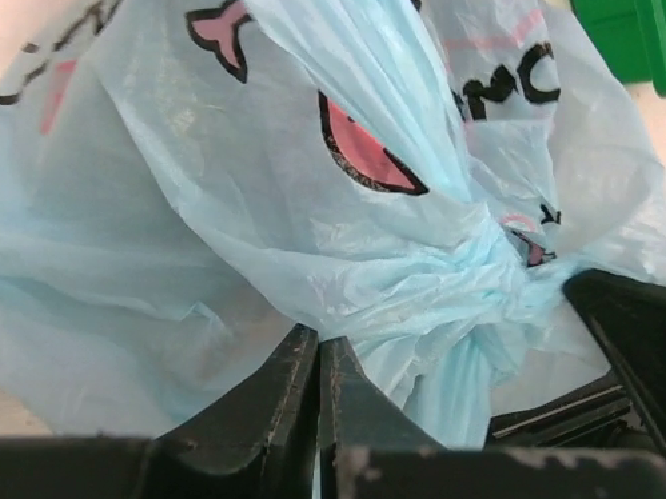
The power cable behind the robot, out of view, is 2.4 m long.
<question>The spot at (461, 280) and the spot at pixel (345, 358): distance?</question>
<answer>5.8 cm.</answer>
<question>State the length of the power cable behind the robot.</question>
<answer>The power cable is 2.4 m long.</answer>
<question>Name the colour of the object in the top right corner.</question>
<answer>green</answer>
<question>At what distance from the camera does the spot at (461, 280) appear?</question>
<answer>16.2 cm.</answer>
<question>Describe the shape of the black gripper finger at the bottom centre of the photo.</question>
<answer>tapered, narrowing to a tip</answer>
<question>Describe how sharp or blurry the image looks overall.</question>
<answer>slightly soft and grainy</answer>
